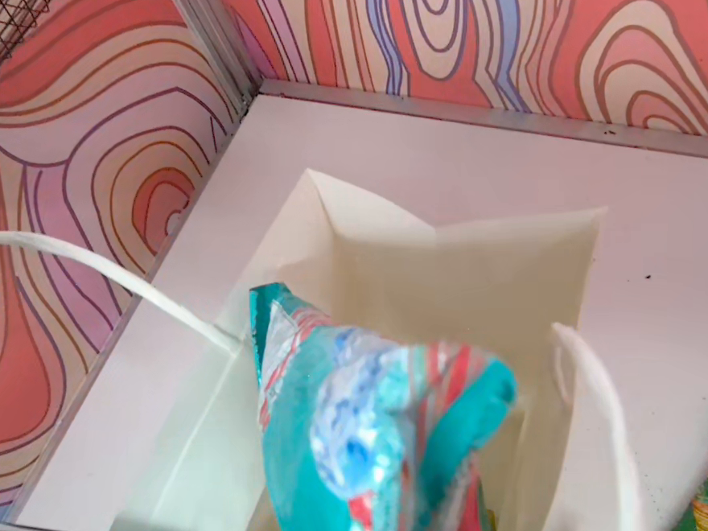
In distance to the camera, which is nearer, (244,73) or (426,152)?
(426,152)

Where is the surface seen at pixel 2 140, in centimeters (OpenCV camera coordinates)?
(-31.6, -10.3, 49.9)

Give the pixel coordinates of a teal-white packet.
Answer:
[364,446]

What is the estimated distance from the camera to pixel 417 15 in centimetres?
54.9

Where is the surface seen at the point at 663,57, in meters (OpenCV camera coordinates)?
(0.257, -0.160, 0.471)

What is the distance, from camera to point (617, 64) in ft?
1.620

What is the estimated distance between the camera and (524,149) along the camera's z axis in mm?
535

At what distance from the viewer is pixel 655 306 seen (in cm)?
42.4

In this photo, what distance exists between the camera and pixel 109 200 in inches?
23.76

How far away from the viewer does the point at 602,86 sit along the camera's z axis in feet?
1.694

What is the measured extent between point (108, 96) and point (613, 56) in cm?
48.9

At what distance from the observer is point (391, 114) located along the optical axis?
2.000 feet

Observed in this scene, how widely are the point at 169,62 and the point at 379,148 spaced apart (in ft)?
0.850

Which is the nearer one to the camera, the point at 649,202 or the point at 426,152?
the point at 649,202

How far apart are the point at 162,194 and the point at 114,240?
0.265 ft

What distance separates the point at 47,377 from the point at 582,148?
587mm

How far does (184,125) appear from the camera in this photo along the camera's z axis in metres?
0.674
